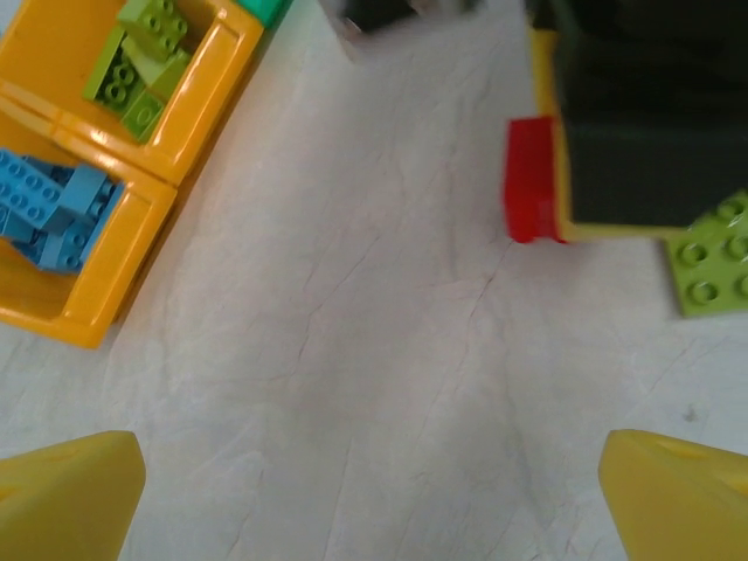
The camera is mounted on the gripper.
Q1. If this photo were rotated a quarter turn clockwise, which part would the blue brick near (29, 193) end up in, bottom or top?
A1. Top

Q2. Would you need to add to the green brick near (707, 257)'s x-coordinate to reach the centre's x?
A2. No

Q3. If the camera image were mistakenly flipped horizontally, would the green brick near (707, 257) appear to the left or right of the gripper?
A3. Left

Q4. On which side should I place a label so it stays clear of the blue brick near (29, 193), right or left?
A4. Right

